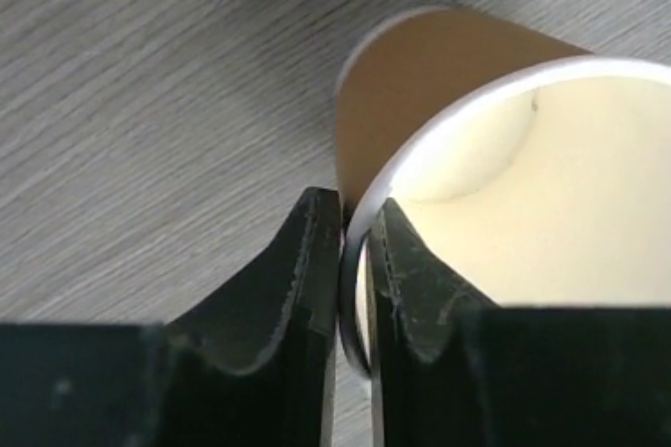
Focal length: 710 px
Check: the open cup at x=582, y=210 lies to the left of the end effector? No.
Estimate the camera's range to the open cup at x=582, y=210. 18.7 cm.
